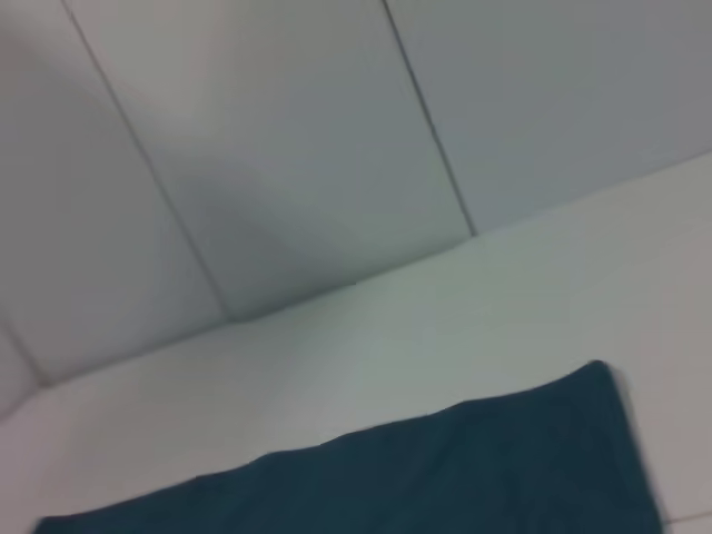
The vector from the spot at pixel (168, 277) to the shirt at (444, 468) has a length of 0.670 metres.
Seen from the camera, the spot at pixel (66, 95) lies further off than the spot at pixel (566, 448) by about 0.521 metres.
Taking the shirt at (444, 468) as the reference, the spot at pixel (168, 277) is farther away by 0.561 metres.
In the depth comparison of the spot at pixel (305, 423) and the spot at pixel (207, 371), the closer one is the spot at pixel (305, 423).
